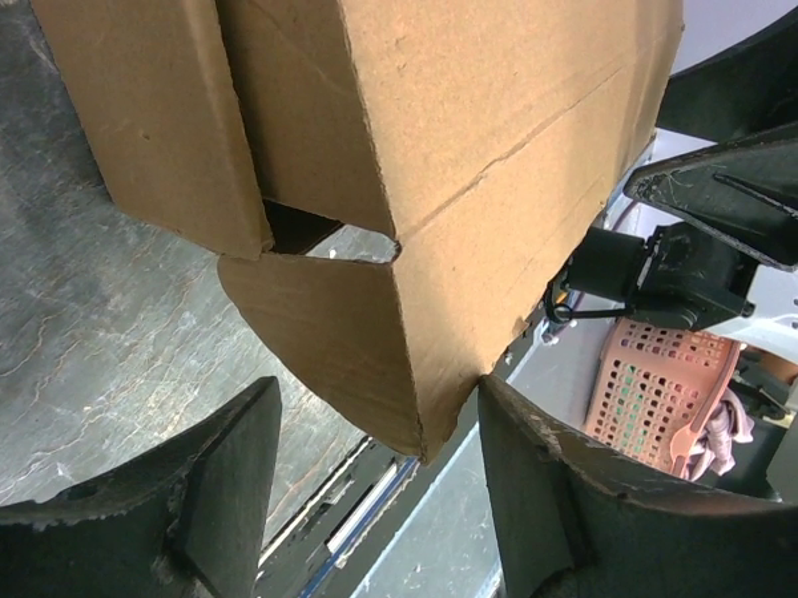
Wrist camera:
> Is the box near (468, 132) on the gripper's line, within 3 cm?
no
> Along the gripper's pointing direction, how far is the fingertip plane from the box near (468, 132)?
That'd be 0.7 in.
